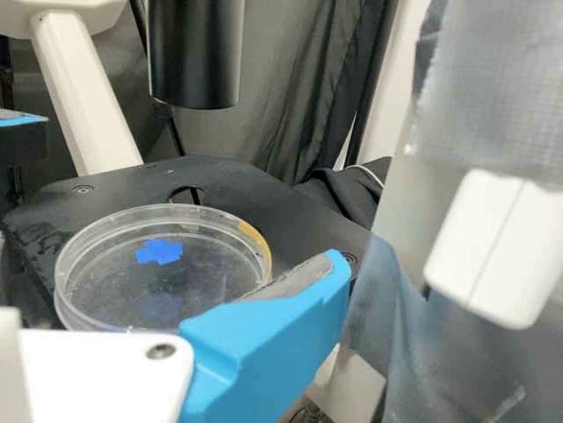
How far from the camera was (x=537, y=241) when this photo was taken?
0.07 m

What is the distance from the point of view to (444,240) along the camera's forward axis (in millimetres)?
74

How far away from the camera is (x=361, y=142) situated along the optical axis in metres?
1.17

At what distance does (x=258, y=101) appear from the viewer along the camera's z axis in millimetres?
1032

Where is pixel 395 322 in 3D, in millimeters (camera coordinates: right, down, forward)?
(34, 35, 120)

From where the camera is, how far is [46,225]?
227 mm

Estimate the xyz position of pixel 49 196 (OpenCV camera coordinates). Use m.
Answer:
(-0.153, -0.010, 0.253)

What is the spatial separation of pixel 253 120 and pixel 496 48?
3.339ft

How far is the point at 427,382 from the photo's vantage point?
4.20 inches

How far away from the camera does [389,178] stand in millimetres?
112

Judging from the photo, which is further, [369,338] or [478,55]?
[369,338]

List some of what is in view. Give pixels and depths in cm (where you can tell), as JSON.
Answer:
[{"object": "taped stand", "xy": [497, 251], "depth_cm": 6.8}, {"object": "black microscope stage", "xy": [291, 216], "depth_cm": 26.9}, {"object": "black objective", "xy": [193, 53], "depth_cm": 18.0}, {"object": "clear petri dish", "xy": [101, 286]}]

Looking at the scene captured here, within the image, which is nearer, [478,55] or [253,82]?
[478,55]

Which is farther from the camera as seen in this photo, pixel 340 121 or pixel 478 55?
pixel 340 121

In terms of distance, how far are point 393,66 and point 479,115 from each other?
106.9 cm

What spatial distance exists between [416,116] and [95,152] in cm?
28.5

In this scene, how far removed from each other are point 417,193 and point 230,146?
3.250 ft

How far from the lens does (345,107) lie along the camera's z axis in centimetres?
111.0
